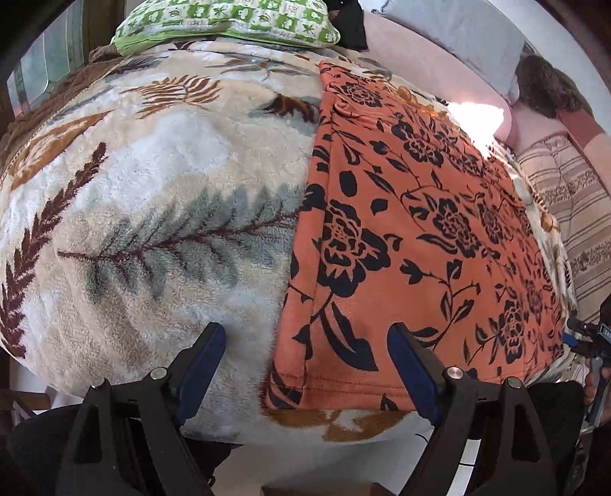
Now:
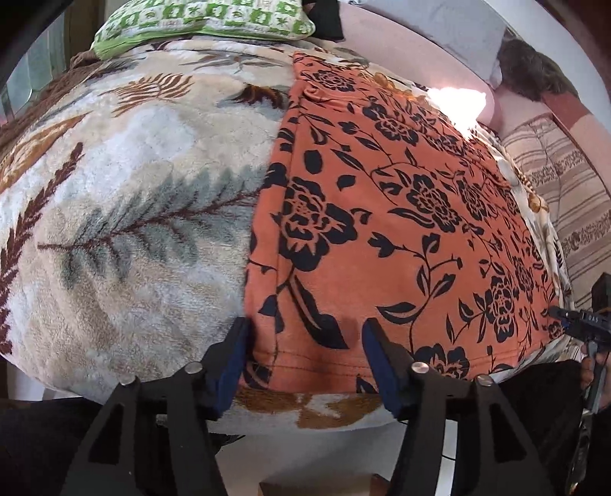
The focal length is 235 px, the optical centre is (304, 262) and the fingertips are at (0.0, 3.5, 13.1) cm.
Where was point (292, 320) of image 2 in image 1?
[321, 347]
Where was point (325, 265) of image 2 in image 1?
[361, 291]
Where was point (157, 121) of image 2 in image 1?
[189, 129]
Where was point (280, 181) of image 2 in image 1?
[319, 204]
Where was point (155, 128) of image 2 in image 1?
[186, 136]
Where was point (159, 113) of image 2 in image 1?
[190, 120]
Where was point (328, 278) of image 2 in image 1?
[363, 304]
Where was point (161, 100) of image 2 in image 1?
[190, 105]
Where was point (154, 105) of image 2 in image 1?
[183, 111]
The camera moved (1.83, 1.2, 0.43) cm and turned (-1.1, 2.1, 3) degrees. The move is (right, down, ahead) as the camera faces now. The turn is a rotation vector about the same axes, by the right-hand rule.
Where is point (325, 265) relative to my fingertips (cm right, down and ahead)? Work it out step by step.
Same point in image 1: (361, 291)
Lens distortion: small
With the camera's turn undone = (361, 291) rotated by (1.1, -2.1, -3) degrees = (353, 283)
Disparity in x = 353 - 325 = 28 px
Pixels from centre = 353 - 304 = 49 px
Depth = (focal length · move right - pixels from centre · move ahead) / disparity = (235 · 1.83 - 49 · 0.43) / 28 = (430.05 - 21.07) / 28 = 408.98 / 28 = 14.6 cm
Right of the camera = (x - centre x) · depth / focal length = (325 - 304) · 14.6 / 235 = 1.3 cm
Down from the camera = (y - centre y) · depth / focal length = (265 - 262) · 14.6 / 235 = 0.2 cm
Offset = (right, down, depth) - fingertips = (1.3, 0.2, 14.6) - (0.0, 3.5, 13.1) = (1.3, -3.3, 1.5) cm
Between the fingers? no
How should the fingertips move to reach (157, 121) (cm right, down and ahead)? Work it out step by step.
Same point in image 1: (189, 129)
Lens distortion: too large to triangulate
Estimated depth ≈ 14.5 cm
Right of the camera ≈ -12.6 cm
Down from the camera ≈ -12.1 cm
Offset = (right, down, depth) - fingertips = (-12.6, -12.1, 14.5) - (0.0, 3.5, 13.1) = (-12.6, -15.6, 1.4) cm
Between the fingers? no
